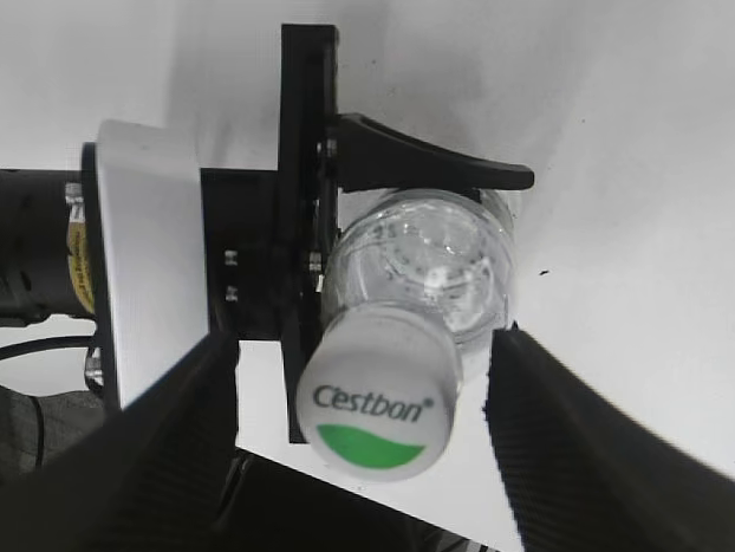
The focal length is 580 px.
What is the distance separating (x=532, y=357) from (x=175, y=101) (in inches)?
9.89

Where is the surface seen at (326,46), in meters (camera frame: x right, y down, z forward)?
(-0.014, -0.080, 0.199)

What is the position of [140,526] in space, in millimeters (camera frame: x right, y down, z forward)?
(-28, 31, 73)

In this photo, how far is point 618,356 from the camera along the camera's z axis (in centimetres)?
28.0

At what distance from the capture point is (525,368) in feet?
0.33

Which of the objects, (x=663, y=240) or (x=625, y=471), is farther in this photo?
(x=663, y=240)

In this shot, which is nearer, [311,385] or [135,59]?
[311,385]

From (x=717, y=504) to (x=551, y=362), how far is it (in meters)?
0.04

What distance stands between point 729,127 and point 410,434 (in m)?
0.20

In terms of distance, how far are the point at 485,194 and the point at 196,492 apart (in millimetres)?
152

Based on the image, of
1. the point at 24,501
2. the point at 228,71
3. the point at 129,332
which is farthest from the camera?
the point at 228,71

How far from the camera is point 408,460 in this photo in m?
0.12

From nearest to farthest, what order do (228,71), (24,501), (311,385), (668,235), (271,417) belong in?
(24,501)
(311,385)
(668,235)
(228,71)
(271,417)

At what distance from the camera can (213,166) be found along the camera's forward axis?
0.30 metres

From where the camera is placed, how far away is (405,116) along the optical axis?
268 millimetres

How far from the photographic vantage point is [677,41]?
228mm

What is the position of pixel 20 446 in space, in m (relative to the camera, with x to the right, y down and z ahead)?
(-0.921, 0.451, 1.577)

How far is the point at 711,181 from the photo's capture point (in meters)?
0.24

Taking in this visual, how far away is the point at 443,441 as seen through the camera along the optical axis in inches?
4.46

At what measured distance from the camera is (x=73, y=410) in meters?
1.46

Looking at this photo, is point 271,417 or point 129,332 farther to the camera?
point 271,417

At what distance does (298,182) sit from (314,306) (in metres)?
0.05

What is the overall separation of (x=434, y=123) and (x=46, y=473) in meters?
0.23
